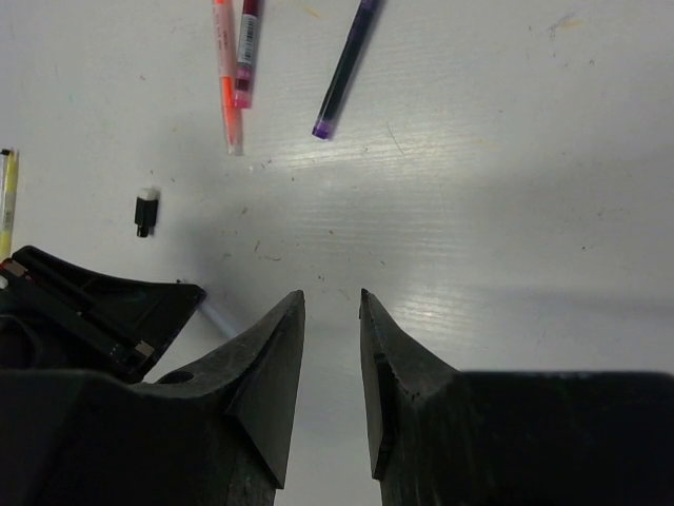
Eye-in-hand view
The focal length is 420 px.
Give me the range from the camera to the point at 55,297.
The point at 55,297 appears at a camera distance of 22.8 centimetres.
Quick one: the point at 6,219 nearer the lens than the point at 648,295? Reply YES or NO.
NO.
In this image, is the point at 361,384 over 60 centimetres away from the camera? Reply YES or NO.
NO.
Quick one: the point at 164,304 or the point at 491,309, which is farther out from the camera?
Looking at the point at 491,309 and the point at 164,304, the one further back is the point at 164,304.
